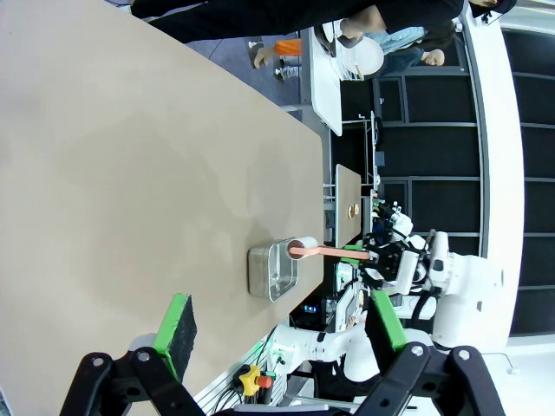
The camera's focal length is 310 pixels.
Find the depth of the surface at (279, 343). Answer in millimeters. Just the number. 1112
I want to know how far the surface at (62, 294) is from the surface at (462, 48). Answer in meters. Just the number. 5.354
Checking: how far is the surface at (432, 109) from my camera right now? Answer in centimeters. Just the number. 417.4
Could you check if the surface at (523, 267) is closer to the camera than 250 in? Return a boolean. true
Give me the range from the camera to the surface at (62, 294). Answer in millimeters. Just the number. 270
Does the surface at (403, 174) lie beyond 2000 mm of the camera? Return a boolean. true
